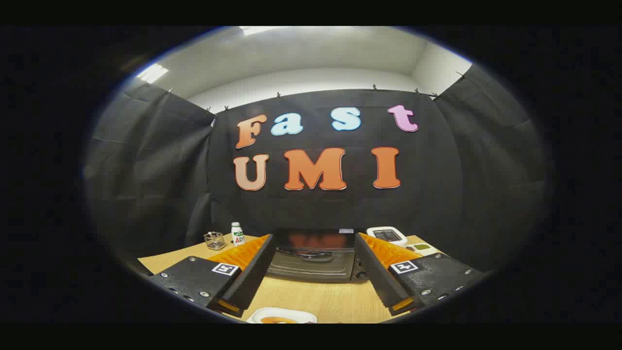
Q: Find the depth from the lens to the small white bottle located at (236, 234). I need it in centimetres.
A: 69 cm
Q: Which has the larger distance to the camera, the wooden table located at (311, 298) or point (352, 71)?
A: point (352, 71)
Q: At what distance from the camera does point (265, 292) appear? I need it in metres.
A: 0.35 m
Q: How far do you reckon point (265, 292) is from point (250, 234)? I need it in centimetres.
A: 76 cm
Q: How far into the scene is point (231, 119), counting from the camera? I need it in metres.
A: 1.15 m
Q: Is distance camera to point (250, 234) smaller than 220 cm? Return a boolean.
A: true
